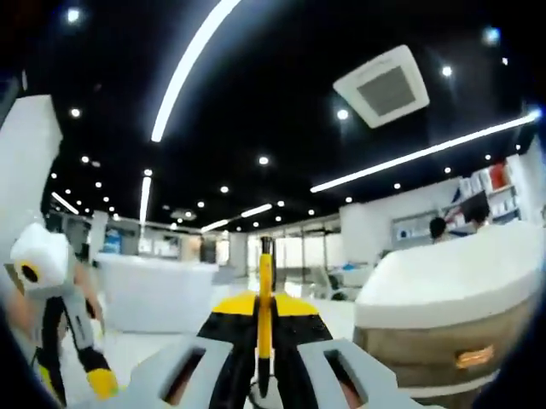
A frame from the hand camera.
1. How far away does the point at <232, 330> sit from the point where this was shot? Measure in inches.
approx. 2.6 inches
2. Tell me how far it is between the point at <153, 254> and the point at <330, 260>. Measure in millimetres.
approx. 5371 millimetres
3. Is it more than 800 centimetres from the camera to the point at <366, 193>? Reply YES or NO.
NO
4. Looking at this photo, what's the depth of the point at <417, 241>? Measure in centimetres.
approx. 327.0 centimetres
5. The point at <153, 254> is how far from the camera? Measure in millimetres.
approx. 4722 millimetres
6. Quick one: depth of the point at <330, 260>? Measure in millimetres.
approx. 4934 millimetres
